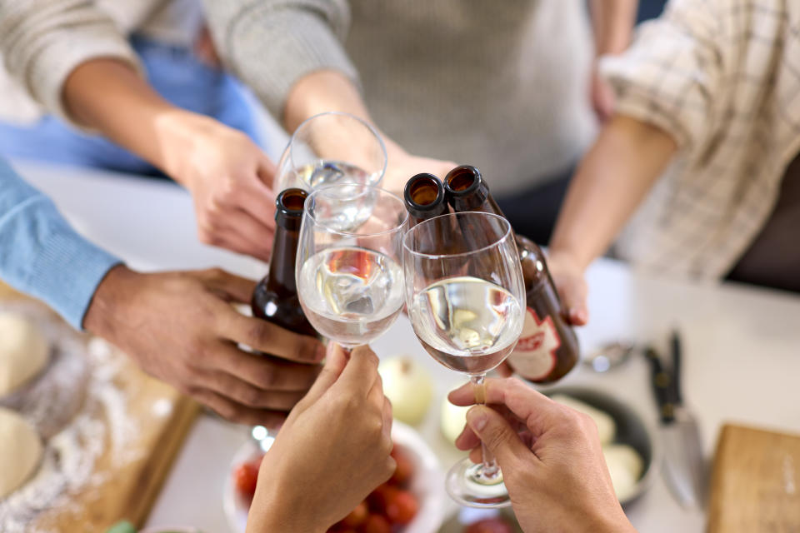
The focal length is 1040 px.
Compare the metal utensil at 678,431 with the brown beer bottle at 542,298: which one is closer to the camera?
brown beer bottle

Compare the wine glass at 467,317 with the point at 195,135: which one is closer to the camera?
wine glass at 467,317

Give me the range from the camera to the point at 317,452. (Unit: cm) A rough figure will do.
69

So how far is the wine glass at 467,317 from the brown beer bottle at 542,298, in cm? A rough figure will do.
9

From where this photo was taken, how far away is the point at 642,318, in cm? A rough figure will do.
109

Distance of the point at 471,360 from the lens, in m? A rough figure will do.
0.70

